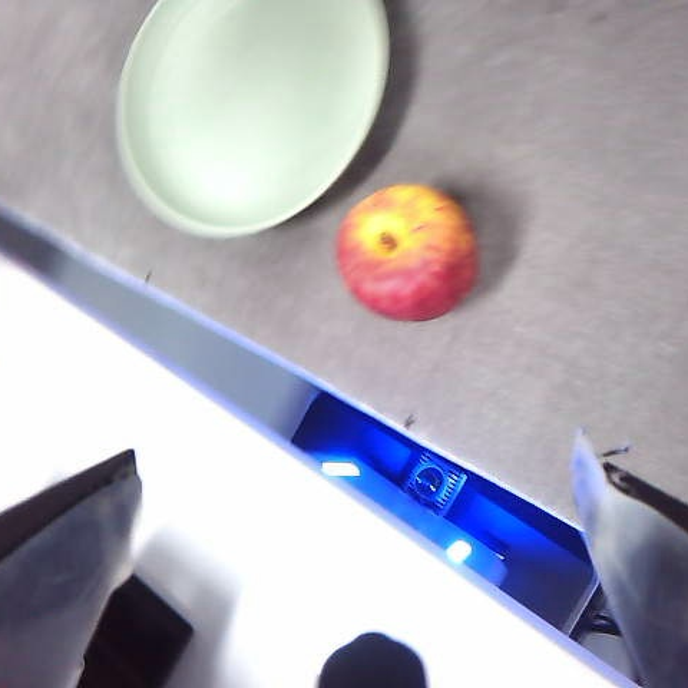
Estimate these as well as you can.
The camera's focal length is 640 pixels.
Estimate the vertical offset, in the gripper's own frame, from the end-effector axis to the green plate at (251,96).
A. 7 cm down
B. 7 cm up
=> B
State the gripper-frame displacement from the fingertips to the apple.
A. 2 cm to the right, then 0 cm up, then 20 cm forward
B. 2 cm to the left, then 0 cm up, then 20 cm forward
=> A
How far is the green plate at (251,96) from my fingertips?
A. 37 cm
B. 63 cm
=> A
